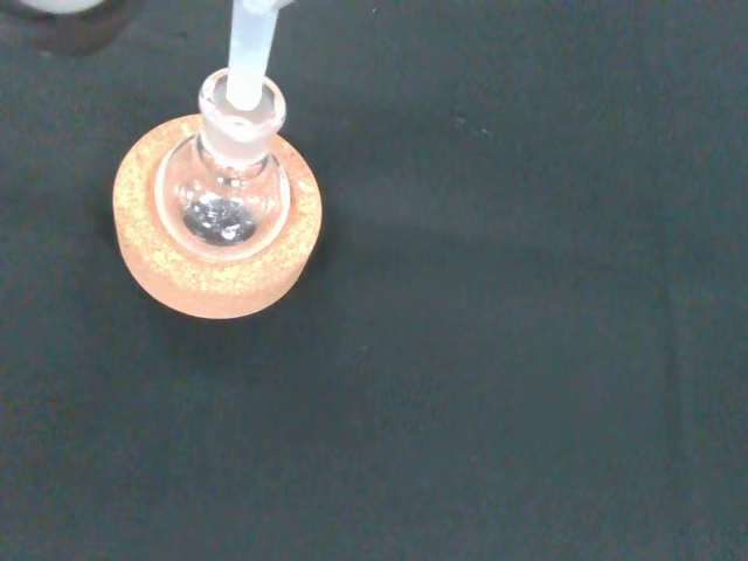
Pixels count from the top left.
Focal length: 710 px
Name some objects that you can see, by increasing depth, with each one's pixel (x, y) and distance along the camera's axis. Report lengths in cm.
1. clear glass flask: [222, 193]; 26.0 cm
2. cork ring stand: [187, 283]; 26.3 cm

